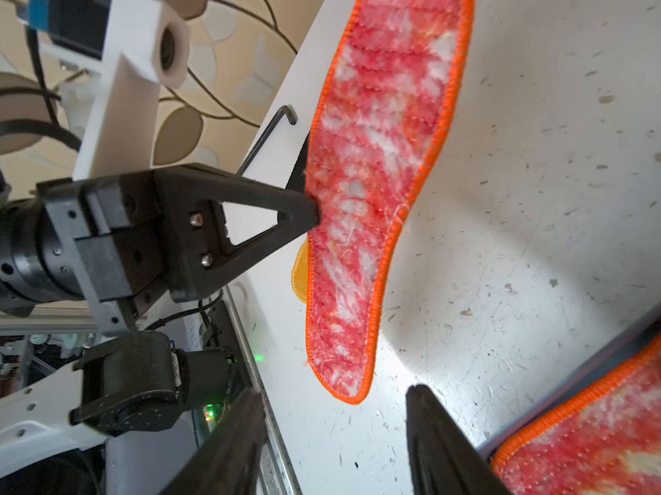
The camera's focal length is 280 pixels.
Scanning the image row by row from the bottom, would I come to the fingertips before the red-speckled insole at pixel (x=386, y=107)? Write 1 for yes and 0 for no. 1.
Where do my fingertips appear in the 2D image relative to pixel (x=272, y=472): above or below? In the 2D image, the fingertips are above pixel (x=272, y=472).
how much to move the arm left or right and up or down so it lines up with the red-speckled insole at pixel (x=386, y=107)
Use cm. The move is 2.7 cm right and 8.3 cm up.
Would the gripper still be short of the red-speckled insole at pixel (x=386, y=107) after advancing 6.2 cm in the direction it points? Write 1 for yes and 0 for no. 1
